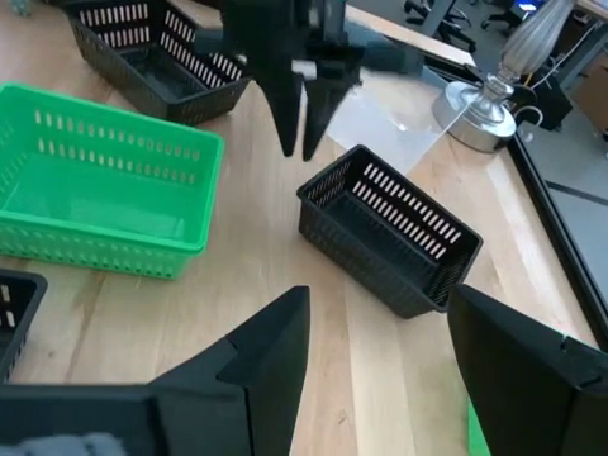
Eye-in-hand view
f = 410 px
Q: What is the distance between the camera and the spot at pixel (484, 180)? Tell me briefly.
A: About 21.0 in from the camera.
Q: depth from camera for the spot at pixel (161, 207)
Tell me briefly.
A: About 13.5 in.
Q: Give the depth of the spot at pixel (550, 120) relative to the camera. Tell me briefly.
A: I'd estimate 105.3 in.
